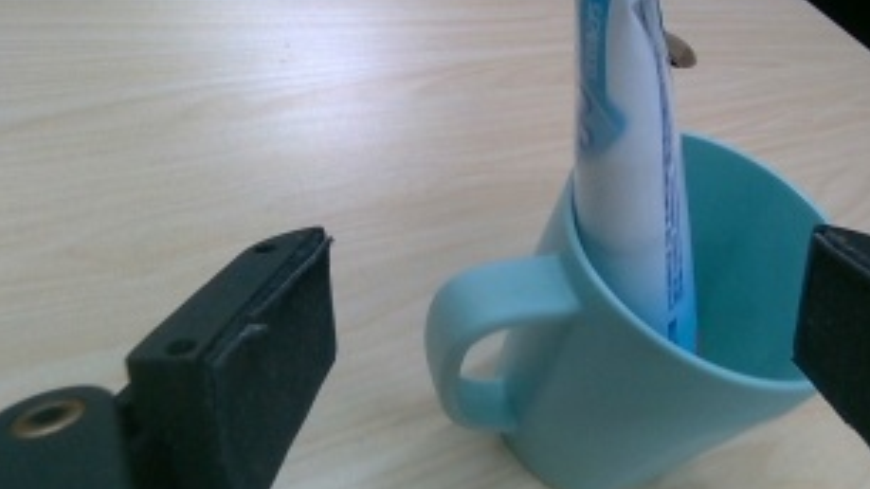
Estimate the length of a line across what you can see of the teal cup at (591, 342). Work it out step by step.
True size ≈ 12.1 cm
Endpoints: (450, 415), (812, 230)
Size in the image = √((812 − 450)² + (415 − 230)²) = 407 px
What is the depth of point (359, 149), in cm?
29.1
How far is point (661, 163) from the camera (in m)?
0.134
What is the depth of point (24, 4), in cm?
28.8
